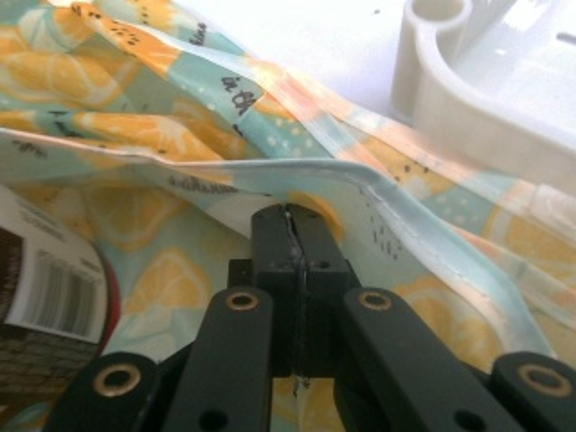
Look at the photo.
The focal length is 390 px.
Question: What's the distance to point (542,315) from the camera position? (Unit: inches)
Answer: roughly 3.4 inches

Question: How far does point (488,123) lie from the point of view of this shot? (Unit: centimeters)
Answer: roughly 9.3 centimeters

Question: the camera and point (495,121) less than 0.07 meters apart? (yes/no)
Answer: no

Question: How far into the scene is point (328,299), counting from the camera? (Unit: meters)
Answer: roughly 0.077 meters

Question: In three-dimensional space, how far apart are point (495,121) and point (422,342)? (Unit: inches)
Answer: roughly 2.2 inches

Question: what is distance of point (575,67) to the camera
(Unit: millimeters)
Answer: roughly 135 millimeters

